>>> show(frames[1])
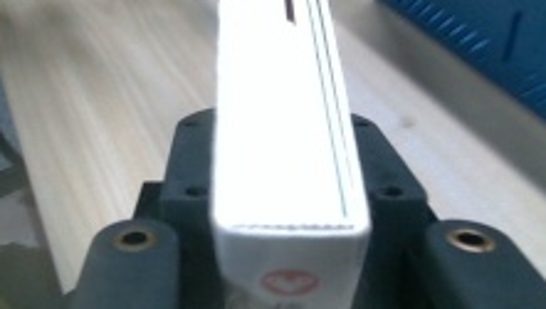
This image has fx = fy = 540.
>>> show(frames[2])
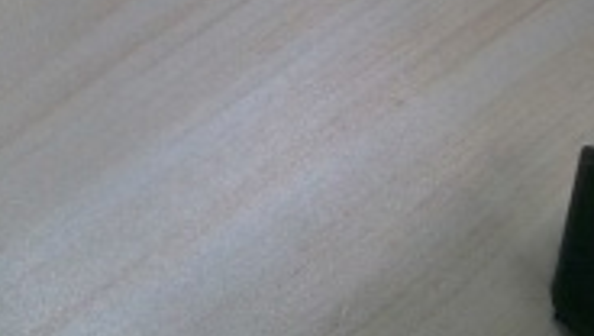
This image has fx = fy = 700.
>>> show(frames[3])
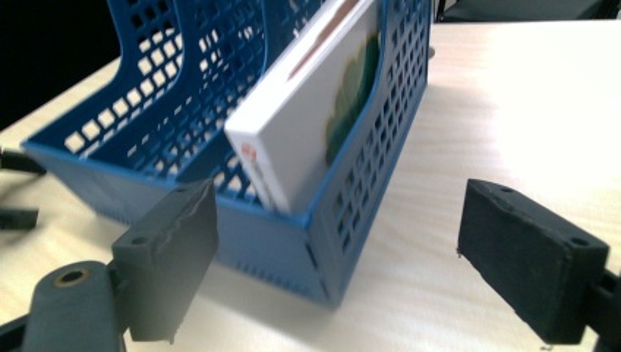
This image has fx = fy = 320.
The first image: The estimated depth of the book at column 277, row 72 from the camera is 7.6 centimetres.
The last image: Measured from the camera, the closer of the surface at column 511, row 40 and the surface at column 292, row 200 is the surface at column 292, row 200.
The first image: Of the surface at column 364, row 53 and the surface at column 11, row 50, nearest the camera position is the surface at column 364, row 53.
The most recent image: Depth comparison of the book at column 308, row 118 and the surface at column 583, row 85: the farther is the surface at column 583, row 85.
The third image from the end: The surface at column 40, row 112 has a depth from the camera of 26.0 centimetres.
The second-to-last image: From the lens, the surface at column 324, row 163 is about 11.0 centimetres away.
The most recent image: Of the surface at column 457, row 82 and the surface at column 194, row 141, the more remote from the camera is the surface at column 457, row 82.
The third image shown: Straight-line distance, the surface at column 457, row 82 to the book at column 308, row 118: 25.6 centimetres.
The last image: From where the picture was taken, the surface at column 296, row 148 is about 13.9 centimetres away.
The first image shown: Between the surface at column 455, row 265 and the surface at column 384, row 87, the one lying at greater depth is the surface at column 384, row 87.
